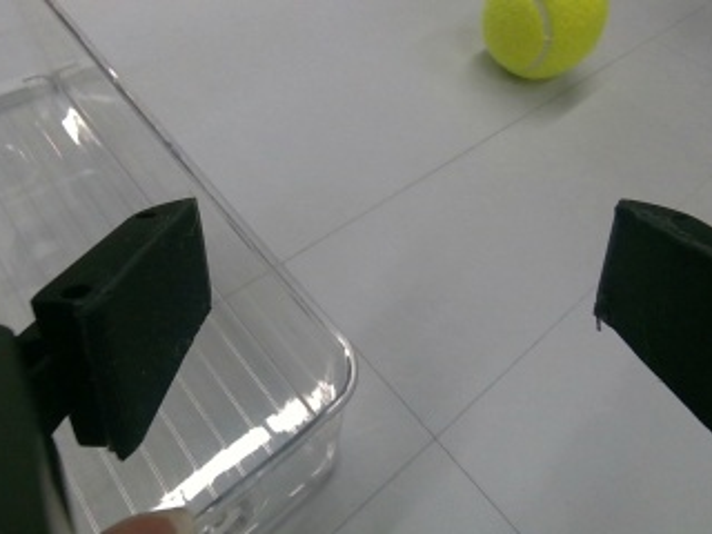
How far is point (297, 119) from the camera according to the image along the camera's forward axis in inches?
9.80

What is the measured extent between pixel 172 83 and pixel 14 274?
5.14 inches

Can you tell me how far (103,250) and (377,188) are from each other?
0.158 meters

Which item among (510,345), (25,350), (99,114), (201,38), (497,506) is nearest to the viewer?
(25,350)

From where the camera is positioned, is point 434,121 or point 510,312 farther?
point 434,121

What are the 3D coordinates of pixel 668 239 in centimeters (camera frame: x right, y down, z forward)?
(5.2, -0.5, 7.8)

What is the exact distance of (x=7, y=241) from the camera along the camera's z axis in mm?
196

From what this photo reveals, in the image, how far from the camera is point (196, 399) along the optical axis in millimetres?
163

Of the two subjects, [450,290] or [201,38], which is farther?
[201,38]

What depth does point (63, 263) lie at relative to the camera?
0.618 ft

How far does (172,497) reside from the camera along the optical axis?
146mm

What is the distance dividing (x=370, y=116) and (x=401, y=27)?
0.094m

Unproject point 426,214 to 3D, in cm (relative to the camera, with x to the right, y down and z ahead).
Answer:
(3.2, -2.4, 21.8)

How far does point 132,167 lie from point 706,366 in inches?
8.84

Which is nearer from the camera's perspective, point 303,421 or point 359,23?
point 303,421

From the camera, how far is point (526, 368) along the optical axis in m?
0.178

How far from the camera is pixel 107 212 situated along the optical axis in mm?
205

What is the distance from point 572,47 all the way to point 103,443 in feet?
0.894

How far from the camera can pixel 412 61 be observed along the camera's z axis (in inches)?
11.29

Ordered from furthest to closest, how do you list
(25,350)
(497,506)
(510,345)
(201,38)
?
1. (201,38)
2. (510,345)
3. (497,506)
4. (25,350)

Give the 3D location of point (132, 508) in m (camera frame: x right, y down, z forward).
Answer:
(-0.065, 0.071, 0.143)

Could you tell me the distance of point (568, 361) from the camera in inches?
7.13

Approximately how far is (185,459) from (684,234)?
0.146 m
